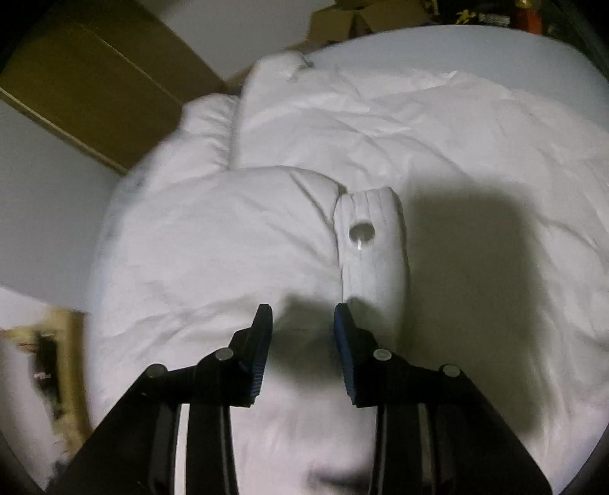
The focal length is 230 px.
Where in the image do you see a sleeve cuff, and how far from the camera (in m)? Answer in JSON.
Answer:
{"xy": [371, 244], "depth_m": 0.124}

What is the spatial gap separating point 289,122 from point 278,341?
0.665ft

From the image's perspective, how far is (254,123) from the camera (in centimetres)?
24.2

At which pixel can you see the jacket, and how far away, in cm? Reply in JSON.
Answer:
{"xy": [457, 160], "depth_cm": 12.5}

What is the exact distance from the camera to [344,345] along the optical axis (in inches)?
3.57

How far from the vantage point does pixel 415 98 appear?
0.504 ft

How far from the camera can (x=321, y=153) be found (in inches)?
7.22

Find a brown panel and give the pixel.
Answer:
(95, 84)

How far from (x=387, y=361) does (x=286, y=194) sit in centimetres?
14.2

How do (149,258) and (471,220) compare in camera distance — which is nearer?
(471,220)

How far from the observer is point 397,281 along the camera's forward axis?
115mm

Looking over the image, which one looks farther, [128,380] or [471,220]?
[128,380]

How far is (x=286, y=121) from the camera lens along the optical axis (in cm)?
21.5

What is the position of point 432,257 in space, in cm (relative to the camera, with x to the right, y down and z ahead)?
(7.2, 0.1, 11.9)

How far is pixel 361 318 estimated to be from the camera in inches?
4.50

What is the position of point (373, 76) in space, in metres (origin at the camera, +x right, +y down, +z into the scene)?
(0.070, -0.182, 0.182)

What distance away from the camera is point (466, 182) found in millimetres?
119

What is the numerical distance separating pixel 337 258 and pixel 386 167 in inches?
2.95

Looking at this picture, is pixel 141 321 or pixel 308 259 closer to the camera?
pixel 308 259

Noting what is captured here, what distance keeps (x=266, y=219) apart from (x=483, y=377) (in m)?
0.18
